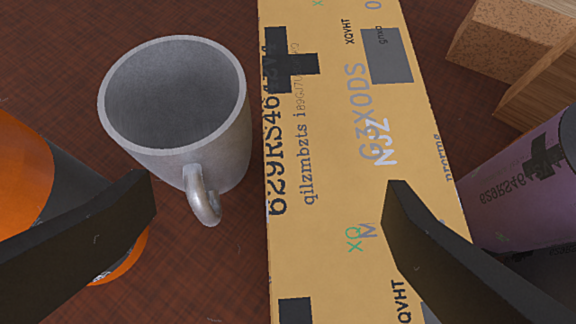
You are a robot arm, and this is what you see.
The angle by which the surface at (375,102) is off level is 0°.
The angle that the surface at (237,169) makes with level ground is 84°.
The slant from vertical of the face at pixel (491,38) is 0°.
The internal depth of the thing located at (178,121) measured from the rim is 85 millimetres.
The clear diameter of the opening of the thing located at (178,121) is 74 millimetres.
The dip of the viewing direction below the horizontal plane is 66°.
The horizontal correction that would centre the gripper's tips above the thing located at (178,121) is 95 millimetres.
